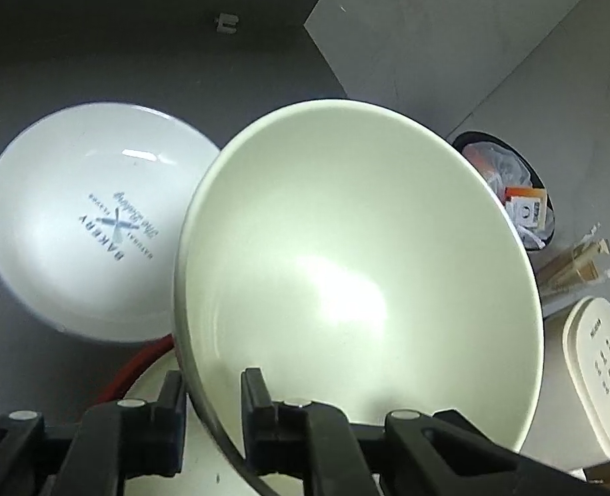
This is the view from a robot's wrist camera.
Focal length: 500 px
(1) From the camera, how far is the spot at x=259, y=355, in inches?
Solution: About 7.3 in from the camera.
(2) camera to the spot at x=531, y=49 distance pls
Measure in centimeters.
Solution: Approximately 79.6 cm.
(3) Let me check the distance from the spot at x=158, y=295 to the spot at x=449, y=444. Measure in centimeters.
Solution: Approximately 23.7 cm.
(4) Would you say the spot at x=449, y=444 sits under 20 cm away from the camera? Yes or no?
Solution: Yes
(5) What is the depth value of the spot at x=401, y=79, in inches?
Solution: That's 28.7 in.
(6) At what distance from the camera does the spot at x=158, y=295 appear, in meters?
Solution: The spot at x=158, y=295 sits about 0.294 m away.
